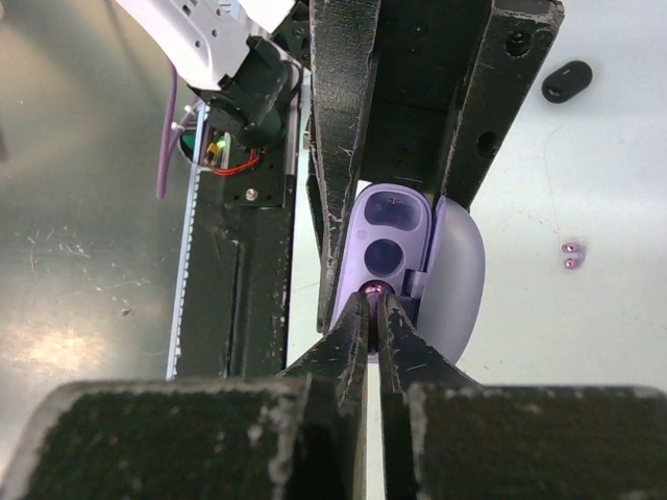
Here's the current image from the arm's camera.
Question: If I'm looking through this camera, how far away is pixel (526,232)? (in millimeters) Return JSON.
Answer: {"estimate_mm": 502}

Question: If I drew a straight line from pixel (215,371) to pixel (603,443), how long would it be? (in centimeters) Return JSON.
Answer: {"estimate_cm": 51.6}

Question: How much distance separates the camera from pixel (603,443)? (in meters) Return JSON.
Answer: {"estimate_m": 0.030}

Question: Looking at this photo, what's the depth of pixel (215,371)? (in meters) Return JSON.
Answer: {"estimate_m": 0.509}

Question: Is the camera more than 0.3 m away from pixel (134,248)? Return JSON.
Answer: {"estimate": true}

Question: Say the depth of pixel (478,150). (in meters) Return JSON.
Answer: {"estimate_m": 0.151}

